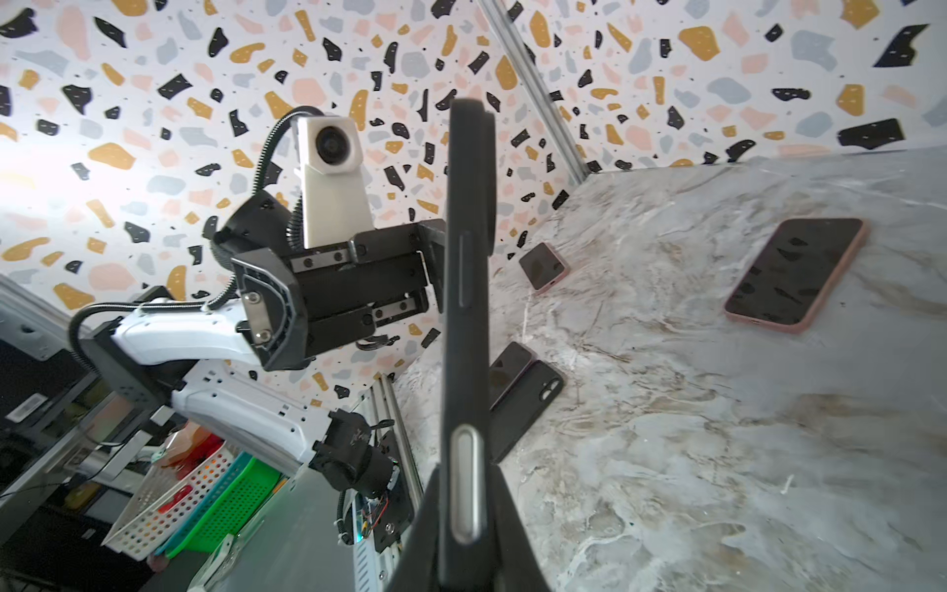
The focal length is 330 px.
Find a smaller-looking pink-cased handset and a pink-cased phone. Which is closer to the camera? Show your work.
Smaller-looking pink-cased handset: at (543, 267), depth ≈ 68.8 cm
Pink-cased phone: at (794, 274), depth ≈ 36.1 cm
Comparison: 36.1 < 68.8
Closer to the camera: pink-cased phone
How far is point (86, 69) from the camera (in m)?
0.568
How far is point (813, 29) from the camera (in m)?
0.399
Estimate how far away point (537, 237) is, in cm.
81.5
